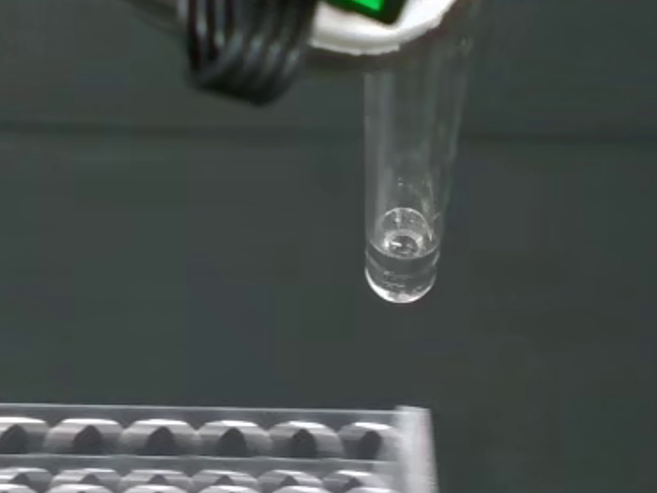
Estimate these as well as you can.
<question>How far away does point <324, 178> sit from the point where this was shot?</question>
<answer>54.8 cm</answer>
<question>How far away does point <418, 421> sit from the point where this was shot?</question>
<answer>38.4 cm</answer>
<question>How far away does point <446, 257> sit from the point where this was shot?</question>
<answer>52.4 cm</answer>
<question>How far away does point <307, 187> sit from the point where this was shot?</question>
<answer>54.2 cm</answer>
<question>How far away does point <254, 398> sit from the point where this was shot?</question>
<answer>45.7 cm</answer>
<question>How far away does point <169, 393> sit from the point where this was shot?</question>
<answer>45.3 cm</answer>
